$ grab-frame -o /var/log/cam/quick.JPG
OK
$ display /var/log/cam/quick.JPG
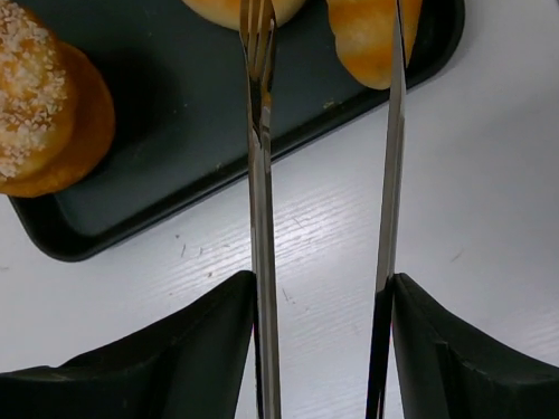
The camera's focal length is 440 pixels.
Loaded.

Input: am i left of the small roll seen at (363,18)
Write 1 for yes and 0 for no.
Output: 1
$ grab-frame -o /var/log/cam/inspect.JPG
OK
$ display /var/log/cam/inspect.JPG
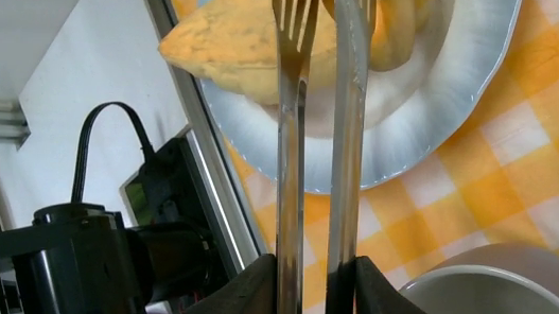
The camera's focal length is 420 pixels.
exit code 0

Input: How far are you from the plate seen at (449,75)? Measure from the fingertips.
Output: 11.8 cm
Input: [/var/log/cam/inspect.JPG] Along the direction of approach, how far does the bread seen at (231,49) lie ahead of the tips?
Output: 14.0 cm
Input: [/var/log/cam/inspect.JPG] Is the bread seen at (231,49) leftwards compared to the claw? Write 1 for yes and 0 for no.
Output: 1
